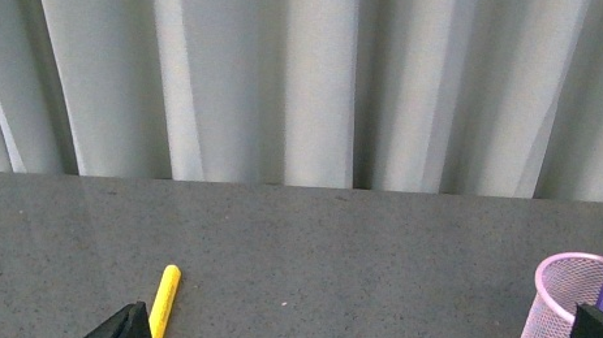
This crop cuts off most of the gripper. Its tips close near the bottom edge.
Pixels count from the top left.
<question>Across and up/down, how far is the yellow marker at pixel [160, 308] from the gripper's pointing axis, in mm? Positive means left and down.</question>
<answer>(+134, +223)</answer>
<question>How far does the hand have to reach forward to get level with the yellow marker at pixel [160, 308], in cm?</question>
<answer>26.9</answer>
